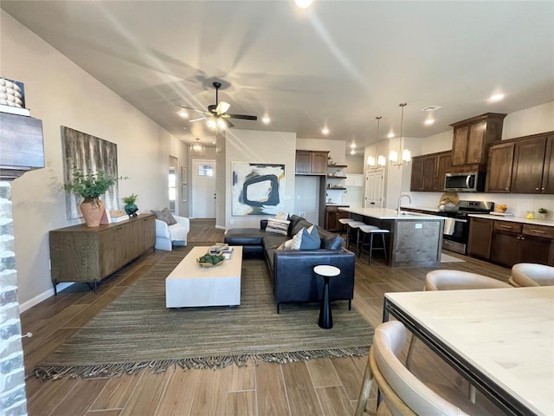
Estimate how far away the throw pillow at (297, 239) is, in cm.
269.7
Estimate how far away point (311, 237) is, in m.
2.69
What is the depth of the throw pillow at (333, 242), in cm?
268.4
